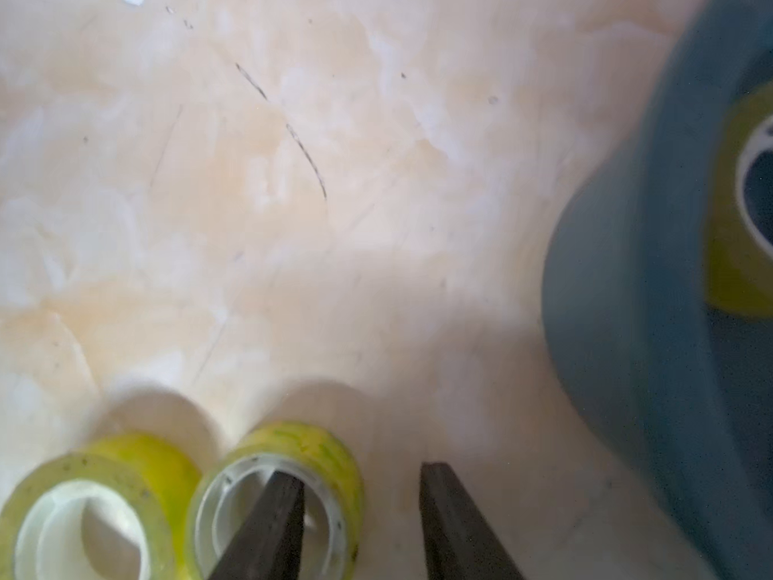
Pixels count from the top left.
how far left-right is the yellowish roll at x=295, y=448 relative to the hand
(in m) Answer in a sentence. The arm's lateral step to align the jaws with the yellowish roll at x=295, y=448 is 0.014 m left.
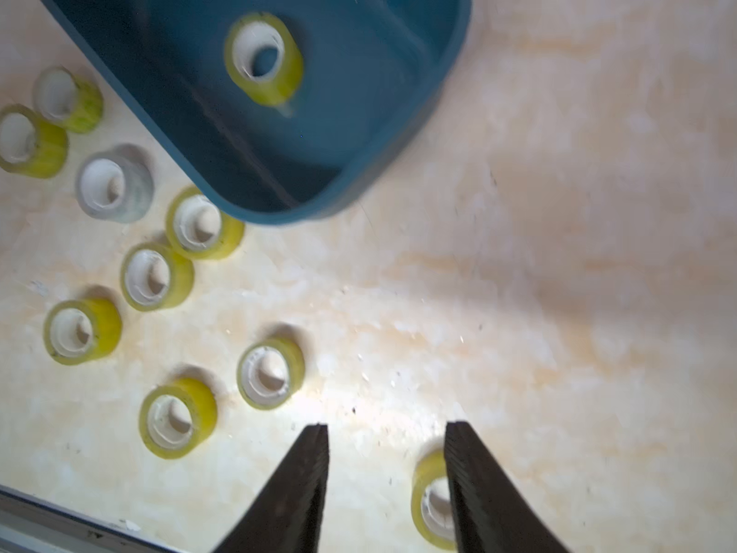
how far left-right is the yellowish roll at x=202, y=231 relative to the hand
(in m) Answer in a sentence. The arm's lateral step to align the jaws with the yellowish roll at x=202, y=231 is 0.137 m left.
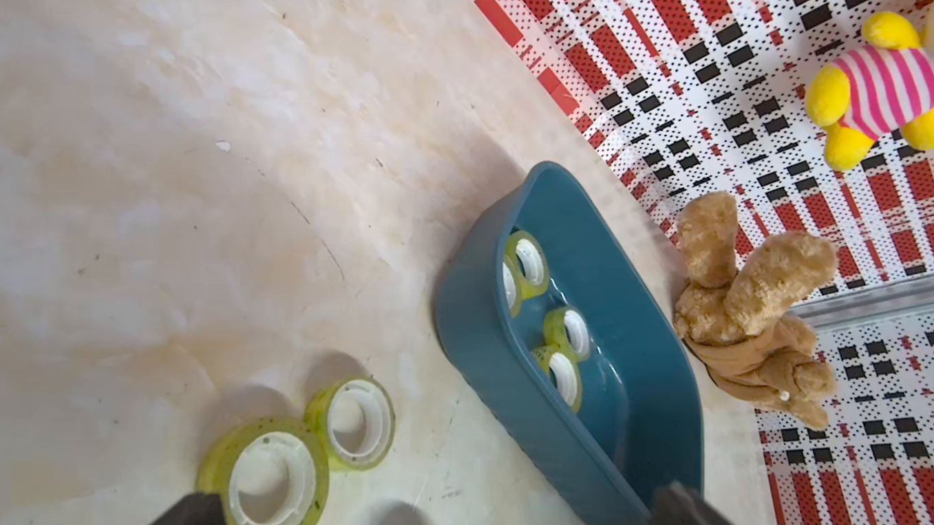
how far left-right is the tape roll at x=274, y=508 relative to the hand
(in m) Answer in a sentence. The arm's lateral step to align the jaws with the tape roll at x=274, y=508 is 0.066 m left.
